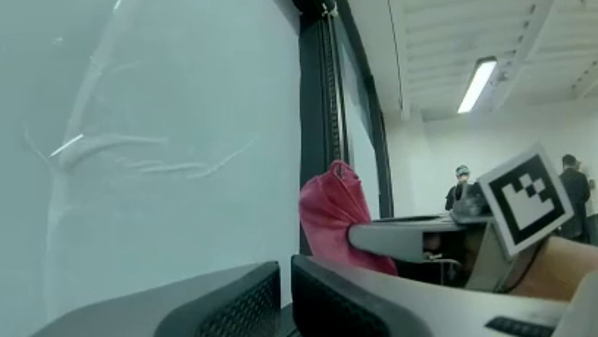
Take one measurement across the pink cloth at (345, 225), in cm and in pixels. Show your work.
True size ≈ 6.7 cm
Endpoints: (309, 241), (369, 216)
Apparent size = √((369 - 309)² + (241 - 216)²) = 65 px
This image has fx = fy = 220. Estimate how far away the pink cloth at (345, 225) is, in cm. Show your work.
Distance = focal length × true size / apparent size = 220 × 6.7 / 65 = 22.7 cm
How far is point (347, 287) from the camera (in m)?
0.075
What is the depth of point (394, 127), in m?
3.011
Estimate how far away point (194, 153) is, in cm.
23.2
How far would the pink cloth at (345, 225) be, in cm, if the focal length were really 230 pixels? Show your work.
Distance = focal length × true size / apparent size = 230 × 6.7 / 65 = 23.7 cm
